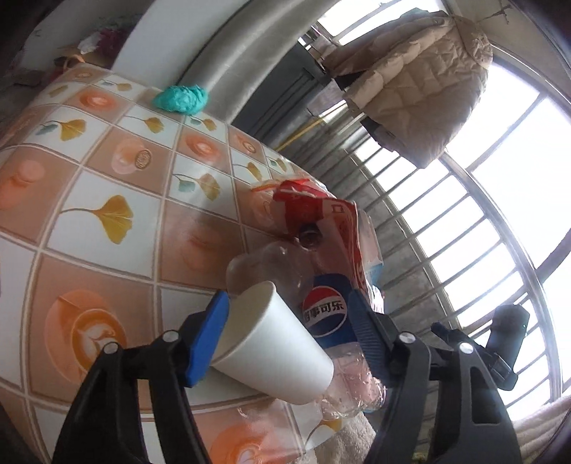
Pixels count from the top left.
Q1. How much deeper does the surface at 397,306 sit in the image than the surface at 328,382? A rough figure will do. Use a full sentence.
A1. Seen from the camera, the surface at 397,306 lies further off than the surface at 328,382 by about 892 millimetres.

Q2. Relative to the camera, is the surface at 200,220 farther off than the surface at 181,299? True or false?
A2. True

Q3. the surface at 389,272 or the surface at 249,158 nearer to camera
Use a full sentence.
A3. Of the two, the surface at 389,272 and the surface at 249,158, the one nearest the camera is the surface at 249,158.

